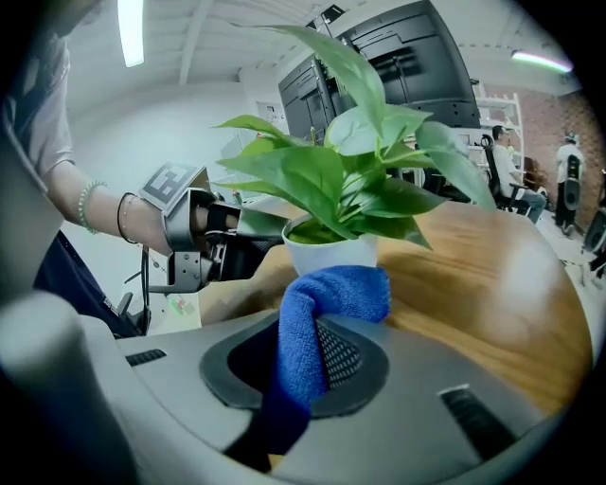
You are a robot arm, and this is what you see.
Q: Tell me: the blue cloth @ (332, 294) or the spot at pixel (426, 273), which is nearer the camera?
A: the blue cloth @ (332, 294)
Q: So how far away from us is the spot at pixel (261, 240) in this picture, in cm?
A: 15.9 cm
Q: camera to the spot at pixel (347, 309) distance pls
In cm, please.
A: 10.3 cm
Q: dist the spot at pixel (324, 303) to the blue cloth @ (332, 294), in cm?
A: 1.0 cm
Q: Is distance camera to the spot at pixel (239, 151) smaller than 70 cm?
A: no
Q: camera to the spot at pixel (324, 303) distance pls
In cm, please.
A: 10.1 cm
